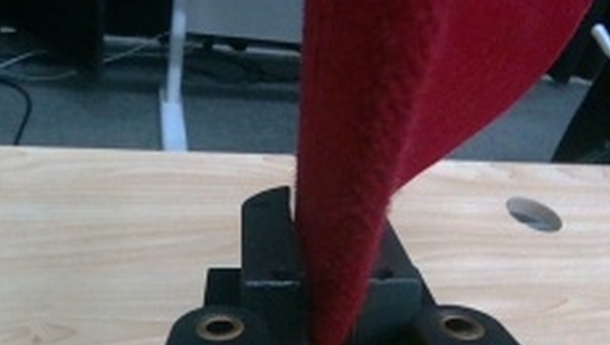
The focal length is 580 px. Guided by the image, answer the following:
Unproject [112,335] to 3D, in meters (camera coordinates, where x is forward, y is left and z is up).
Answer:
(0.314, 0.110, -0.093)

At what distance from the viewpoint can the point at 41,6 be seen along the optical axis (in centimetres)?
164.8

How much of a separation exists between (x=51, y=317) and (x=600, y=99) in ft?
4.846

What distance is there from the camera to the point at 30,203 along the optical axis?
39.1 cm

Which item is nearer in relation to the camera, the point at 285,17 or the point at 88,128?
the point at 88,128

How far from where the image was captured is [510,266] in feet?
1.501

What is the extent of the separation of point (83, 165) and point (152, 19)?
1.618m

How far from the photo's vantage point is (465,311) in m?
0.078

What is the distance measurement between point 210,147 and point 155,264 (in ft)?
4.043

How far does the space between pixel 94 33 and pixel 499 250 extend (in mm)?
1365

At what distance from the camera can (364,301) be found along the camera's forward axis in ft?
0.262

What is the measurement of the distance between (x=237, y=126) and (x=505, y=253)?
1.308 m

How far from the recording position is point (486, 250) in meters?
0.468

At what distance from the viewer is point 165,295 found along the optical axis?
34.9 cm

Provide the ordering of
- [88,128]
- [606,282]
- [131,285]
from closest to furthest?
1. [131,285]
2. [606,282]
3. [88,128]

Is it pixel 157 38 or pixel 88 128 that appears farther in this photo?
pixel 157 38

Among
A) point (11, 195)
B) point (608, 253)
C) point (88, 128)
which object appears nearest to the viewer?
point (11, 195)

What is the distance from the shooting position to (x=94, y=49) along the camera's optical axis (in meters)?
1.571

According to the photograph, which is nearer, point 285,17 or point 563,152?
point 563,152

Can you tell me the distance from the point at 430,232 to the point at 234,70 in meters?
1.661

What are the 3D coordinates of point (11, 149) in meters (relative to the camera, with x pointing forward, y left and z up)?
(0.436, 0.231, 0.018)

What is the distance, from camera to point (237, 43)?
213.2cm

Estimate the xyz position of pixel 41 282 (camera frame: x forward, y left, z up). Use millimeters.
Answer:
(334, 161, -67)
